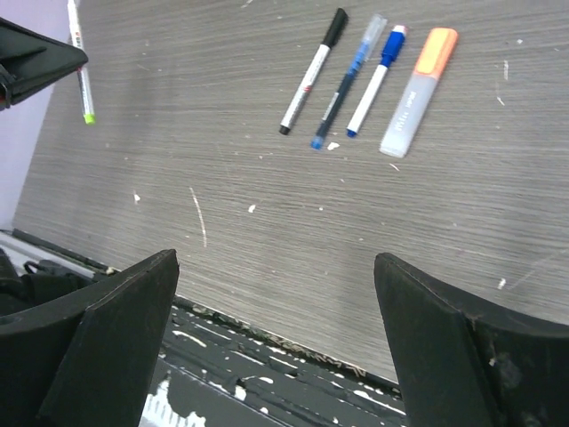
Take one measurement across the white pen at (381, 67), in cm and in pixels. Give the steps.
True span ≈ 11.0 cm
Edges: (348, 135), (403, 26)
Span in pixels = √((403 − 348)² + (135 − 26)²) = 122 px
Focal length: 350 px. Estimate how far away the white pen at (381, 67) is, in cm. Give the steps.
Depth = focal length × true span ÷ span in pixels = 350 × 11.0 ÷ 122 = 31.6 cm
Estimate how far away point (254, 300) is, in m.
0.35
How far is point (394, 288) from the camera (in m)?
0.12
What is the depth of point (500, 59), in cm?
28.3
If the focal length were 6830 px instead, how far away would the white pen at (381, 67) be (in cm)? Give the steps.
Depth = focal length × true span ÷ span in pixels = 6830 × 11.0 ÷ 122 = 615.8 cm
